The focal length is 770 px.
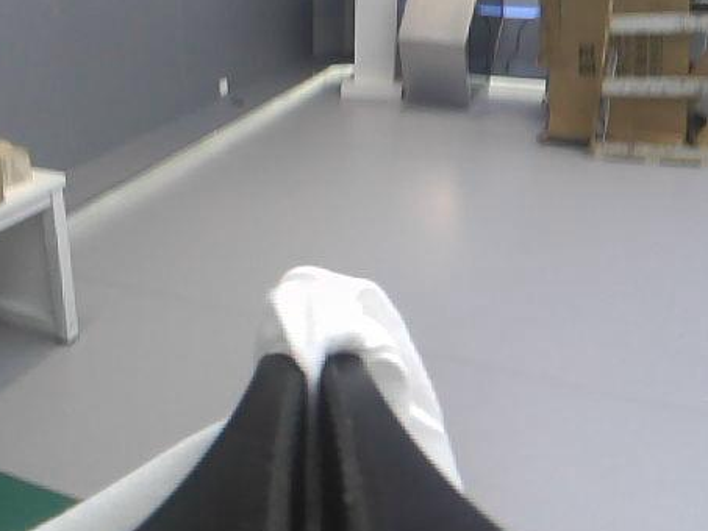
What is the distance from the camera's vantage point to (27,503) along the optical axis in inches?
32.02

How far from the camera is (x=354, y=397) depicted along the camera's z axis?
0.338 feet

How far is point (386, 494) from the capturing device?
82 millimetres

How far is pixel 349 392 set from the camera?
0.342 feet

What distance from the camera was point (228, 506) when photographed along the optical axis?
78mm
